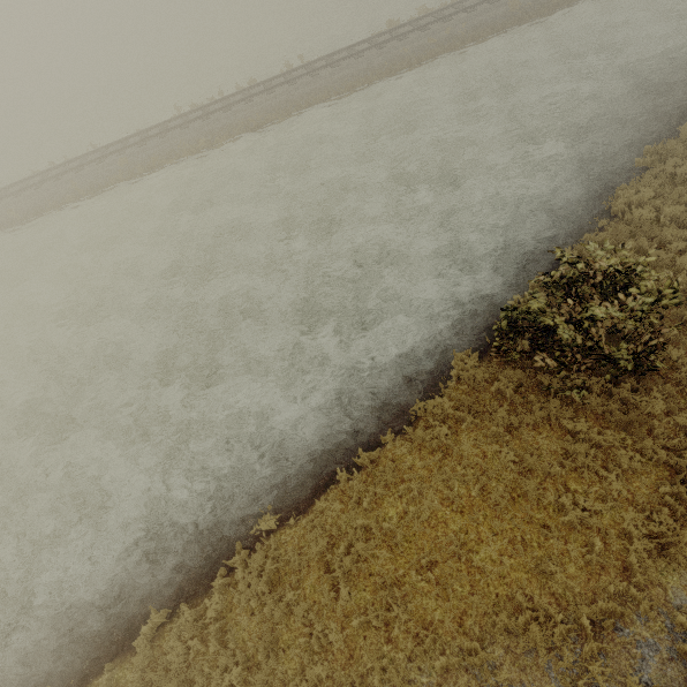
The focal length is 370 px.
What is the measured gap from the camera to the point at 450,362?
31.4 feet

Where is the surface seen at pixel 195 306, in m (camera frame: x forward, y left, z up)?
(13.90, 5.59, 1.40)

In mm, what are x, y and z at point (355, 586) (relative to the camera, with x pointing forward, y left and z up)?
(7152, -233, -4730)

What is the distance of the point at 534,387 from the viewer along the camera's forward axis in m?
8.57

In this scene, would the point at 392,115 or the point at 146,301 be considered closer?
the point at 146,301

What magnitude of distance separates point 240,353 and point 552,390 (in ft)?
28.9

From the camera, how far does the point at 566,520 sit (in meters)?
6.76

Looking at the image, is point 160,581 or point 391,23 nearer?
point 160,581

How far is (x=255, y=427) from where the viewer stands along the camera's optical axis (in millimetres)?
10062

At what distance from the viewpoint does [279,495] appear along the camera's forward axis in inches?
340

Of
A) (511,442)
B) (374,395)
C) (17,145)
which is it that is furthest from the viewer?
(17,145)

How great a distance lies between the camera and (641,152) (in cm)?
1238

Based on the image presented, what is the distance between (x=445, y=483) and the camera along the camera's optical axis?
25.7 ft

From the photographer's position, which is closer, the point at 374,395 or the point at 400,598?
the point at 400,598

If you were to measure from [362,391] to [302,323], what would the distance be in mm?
3427

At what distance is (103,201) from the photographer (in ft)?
73.0

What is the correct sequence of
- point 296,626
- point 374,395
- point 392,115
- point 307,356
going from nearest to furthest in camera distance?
point 296,626, point 374,395, point 307,356, point 392,115

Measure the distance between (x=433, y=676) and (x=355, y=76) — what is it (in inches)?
1023

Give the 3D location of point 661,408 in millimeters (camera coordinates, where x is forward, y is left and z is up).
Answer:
(7545, -6481, -1335)

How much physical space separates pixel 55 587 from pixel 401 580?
836 centimetres

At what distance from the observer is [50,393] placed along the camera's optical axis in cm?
1316
